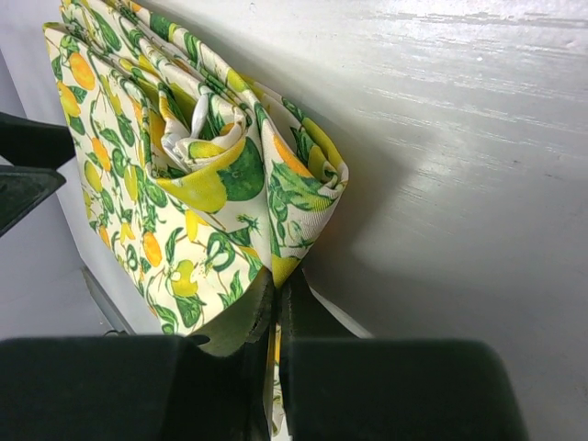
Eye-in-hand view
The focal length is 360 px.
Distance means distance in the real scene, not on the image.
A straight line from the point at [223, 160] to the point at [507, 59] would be 74 millimeters long.
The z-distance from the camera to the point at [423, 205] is 92 millimeters.
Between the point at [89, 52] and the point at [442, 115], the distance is 177 millimeters.
